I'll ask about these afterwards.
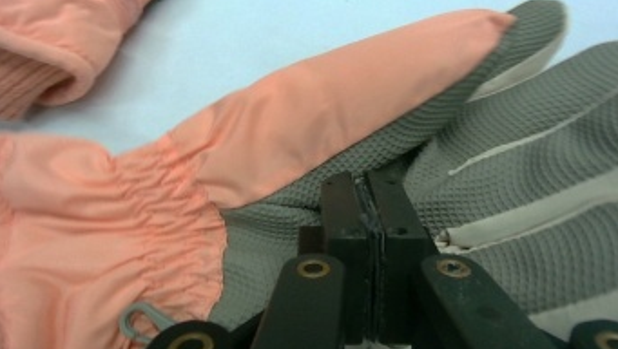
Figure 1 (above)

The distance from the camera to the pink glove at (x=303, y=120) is 12.3 centimeters.
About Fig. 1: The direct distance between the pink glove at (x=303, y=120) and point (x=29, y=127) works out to 14.0 centimeters.
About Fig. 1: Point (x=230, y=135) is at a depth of 13.7 centimeters.
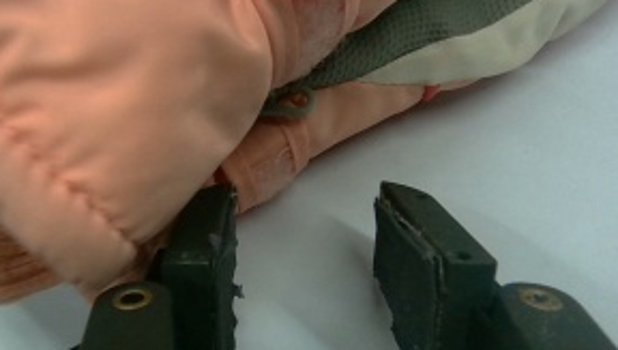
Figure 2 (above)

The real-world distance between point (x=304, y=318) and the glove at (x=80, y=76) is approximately 8.3 centimeters.
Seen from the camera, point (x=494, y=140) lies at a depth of 13.8 centimeters.
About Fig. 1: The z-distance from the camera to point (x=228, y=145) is 13.5 centimeters.
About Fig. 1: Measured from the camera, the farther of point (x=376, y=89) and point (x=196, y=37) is point (x=196, y=37).
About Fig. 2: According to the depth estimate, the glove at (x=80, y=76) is 6.8 centimeters from the camera.
